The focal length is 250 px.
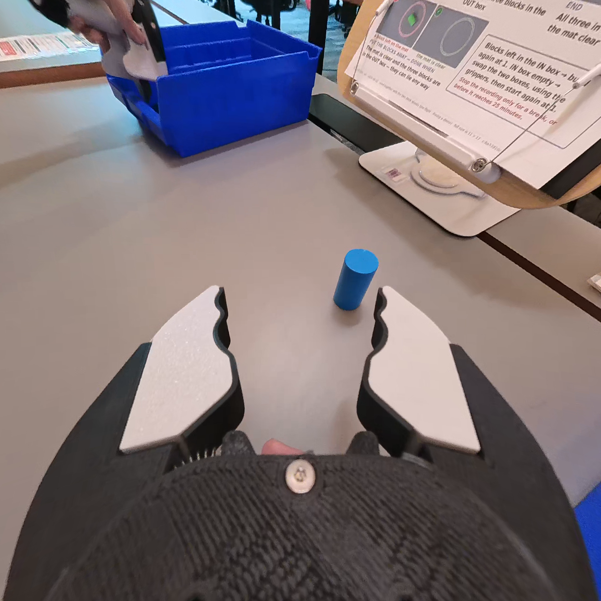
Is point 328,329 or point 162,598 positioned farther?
point 328,329

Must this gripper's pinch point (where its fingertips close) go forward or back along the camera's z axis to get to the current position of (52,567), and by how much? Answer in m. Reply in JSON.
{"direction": "back", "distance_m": 0.103}

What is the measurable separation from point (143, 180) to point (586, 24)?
472 millimetres

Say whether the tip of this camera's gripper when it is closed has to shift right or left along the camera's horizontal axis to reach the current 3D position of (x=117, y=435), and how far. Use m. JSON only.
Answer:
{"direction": "left", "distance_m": 0.044}

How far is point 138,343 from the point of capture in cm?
22.7

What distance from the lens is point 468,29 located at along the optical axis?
24.2 cm

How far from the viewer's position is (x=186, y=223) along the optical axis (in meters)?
0.32

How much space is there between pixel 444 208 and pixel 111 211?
0.45 m

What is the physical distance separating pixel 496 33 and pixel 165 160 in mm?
419

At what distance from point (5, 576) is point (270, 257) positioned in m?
0.29

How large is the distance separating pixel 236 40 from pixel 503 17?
486 millimetres

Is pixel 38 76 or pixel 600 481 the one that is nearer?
pixel 600 481

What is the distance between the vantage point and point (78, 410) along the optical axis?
0.637 ft

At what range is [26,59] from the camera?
52.7 cm

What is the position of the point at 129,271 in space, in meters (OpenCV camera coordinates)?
(-0.183, -0.031, 0.269)

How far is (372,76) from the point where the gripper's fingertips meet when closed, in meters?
0.32

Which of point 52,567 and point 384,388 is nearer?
point 52,567

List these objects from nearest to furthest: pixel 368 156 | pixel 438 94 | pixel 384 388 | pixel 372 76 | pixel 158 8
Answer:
1. pixel 384 388
2. pixel 438 94
3. pixel 372 76
4. pixel 368 156
5. pixel 158 8

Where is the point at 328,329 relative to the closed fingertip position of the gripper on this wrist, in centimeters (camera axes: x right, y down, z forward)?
(2.7, 3.6, 10.2)

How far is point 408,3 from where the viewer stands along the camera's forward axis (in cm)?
27.7

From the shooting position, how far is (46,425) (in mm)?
187

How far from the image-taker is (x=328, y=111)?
52.1 centimetres

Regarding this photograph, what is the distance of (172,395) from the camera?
70mm

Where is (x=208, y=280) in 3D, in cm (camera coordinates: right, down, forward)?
(-9.9, -2.1, 27.0)

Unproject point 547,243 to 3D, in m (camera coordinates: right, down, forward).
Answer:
(0.331, -0.077, 0.339)

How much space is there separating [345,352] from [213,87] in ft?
1.30

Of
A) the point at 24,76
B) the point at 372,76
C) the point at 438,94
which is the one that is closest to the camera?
the point at 438,94
